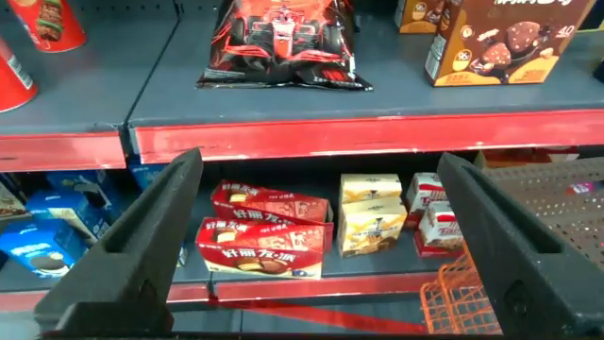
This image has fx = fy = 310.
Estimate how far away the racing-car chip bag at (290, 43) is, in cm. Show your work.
Real size ≈ 15.7 cm
Edges: (211, 42), (352, 45)
Size in pixels = √((352 - 211)² + (45 - 42)²) = 141 px
Depth = focal length × real size / size in pixels = 310 × 15.7 / 141 = 34.5 cm
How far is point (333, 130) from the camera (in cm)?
32.9
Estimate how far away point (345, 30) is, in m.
0.319
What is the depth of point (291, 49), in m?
0.320
